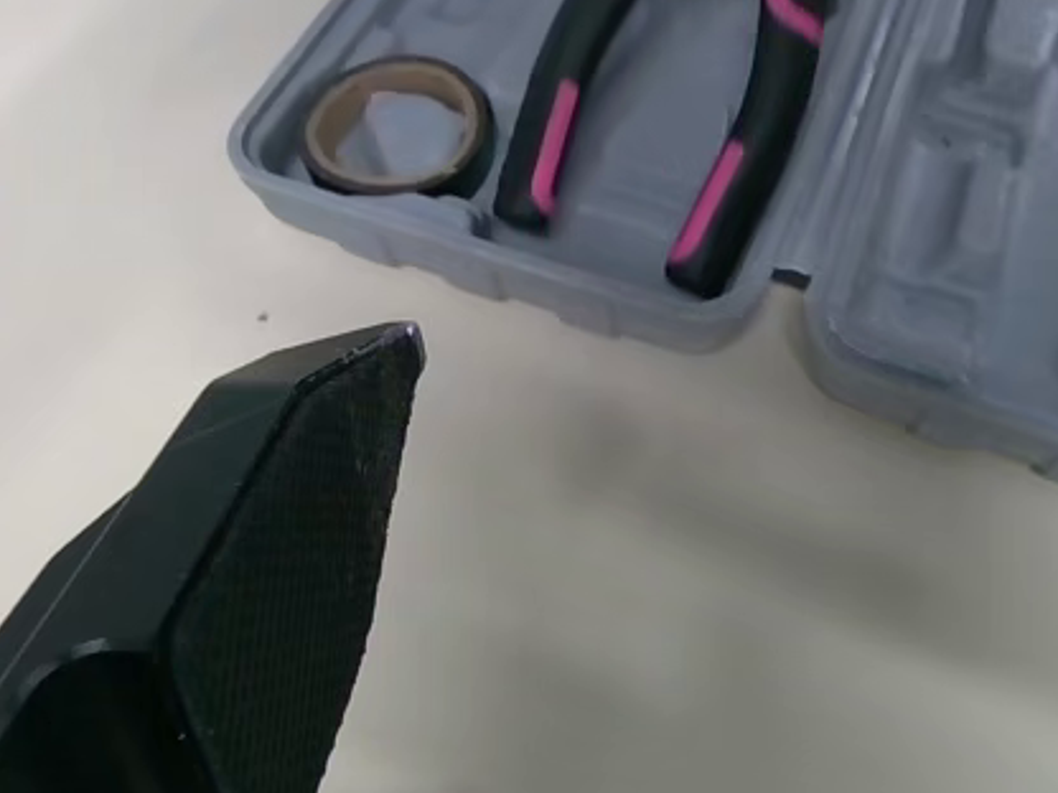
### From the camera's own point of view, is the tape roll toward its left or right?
Left.

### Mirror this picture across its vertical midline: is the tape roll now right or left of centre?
Right.

